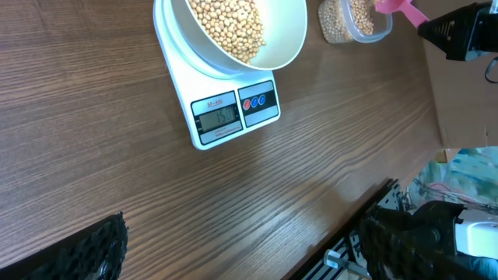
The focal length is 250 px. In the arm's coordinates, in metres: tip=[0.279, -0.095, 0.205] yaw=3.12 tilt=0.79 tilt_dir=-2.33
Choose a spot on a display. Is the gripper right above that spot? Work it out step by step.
Display: pixel (219, 117)
Going straight down, the gripper lands at: (136, 186)
Error right in the picture ≈ 0.092 m
Error up in the picture ≈ 0.085 m
Picture right, in the arm's axes = (cos(yaw), sin(yaw)) = (cos(3.12), sin(3.12)) = (-1.000, 0.022)
Picture up, in the arm's axes = (-sin(yaw), cos(yaw)) = (-0.022, -1.000)
Move = error right · picture right + error up · picture up = 0.092 · (-1.000, 0.022) + 0.085 · (-0.022, -1.000) = (-0.094, -0.083) m
Target = tip + move = (0.279, -0.095) + (-0.094, -0.083) = (0.185, -0.178) m
Length of the move = √((-0.094)² + (-0.083)²) = 0.125 m
Lined up (within 0.02 m)? 0.125 ≥ 0.02, so no
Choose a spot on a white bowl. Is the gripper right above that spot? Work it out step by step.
White bowl: pixel (282, 12)
Going straight down, the gripper lands at: (136, 186)
Error right in the picture ≈ 0.152 m
Error up in the picture ≈ 0.222 m
Picture right, in the arm's axes = (cos(yaw), sin(yaw)) = (cos(3.12), sin(3.12)) = (-1.000, 0.022)
Picture up, in the arm's axes = (-sin(yaw), cos(yaw)) = (-0.022, -1.000)
Move = error right · picture right + error up · picture up = 0.152 · (-1.000, 0.022) + 0.222 · (-0.022, -1.000) = (-0.157, -0.219) m
Target = tip + move = (0.279, -0.095) + (-0.157, -0.219) = (0.122, -0.314) m
Length of the move = √((-0.157)² + (-0.219)²) = 0.269 m
Lined up (within 0.02 m)? 0.269 ≥ 0.02, so no
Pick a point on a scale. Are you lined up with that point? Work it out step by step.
Scale: pixel (229, 98)
Going straight down, the gripper lands at: (136, 186)
Error right in the picture ≈ 0.104 m
Error up in the picture ≈ 0.112 m
Picture right, in the arm's axes = (cos(yaw), sin(yaw)) = (cos(3.12), sin(3.12)) = (-1.000, 0.022)
Picture up, in the arm's axes = (-sin(yaw), cos(yaw)) = (-0.022, -1.000)
Move = error right · picture right + error up · picture up = 0.104 · (-1.000, 0.022) + 0.112 · (-0.022, -1.000) = (-0.106, -0.110) m
Target = tip + move = (0.279, -0.095) + (-0.106, -0.110) = (0.173, -0.205) m
Length of the move = √((-0.106)² + (-0.110)²) = 0.153 m
Lined up (within 0.02 m)? 0.153 ≥ 0.02, so no
